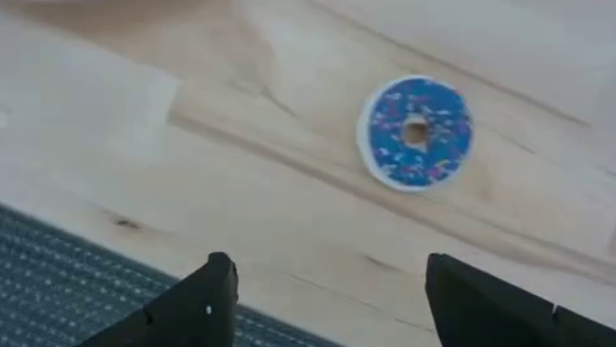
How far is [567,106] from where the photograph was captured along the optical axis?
19.9 centimetres

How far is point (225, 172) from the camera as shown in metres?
0.196

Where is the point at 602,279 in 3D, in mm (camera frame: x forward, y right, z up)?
(200, 139, -50)

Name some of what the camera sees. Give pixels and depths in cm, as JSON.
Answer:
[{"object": "small blue sprinkled donut", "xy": [415, 132], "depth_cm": 18.2}]

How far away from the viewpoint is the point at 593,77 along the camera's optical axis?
0.199m

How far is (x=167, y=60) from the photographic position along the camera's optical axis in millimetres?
195

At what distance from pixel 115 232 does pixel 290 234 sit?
83 millimetres

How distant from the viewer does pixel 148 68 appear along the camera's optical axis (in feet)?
0.638

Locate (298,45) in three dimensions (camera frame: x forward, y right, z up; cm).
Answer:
(19.6, -0.5, 5.8)

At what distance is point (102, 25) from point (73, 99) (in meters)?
0.037

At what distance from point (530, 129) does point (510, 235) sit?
50 millimetres

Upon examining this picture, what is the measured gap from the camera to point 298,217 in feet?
0.646

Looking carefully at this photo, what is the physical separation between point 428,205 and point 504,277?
5.0 centimetres

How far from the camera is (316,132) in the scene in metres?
0.196

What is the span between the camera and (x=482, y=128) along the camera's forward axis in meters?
0.198
